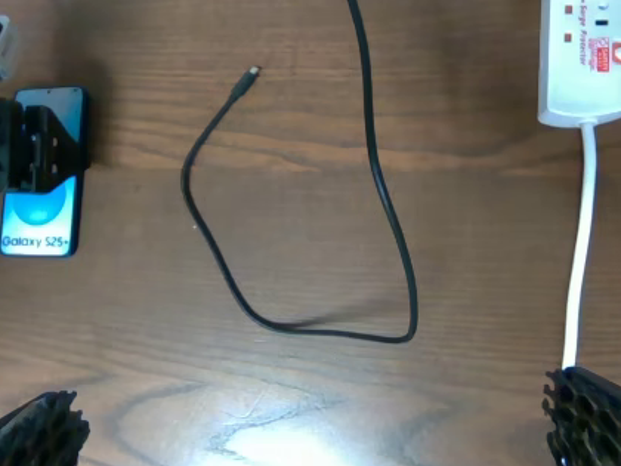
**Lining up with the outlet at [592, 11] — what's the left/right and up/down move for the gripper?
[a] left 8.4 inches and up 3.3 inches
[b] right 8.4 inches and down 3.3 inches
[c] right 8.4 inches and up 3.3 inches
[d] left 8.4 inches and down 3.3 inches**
[c]

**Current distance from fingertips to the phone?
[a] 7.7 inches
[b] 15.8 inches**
[b]

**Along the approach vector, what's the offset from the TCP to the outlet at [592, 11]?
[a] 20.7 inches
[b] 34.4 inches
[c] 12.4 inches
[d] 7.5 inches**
[c]

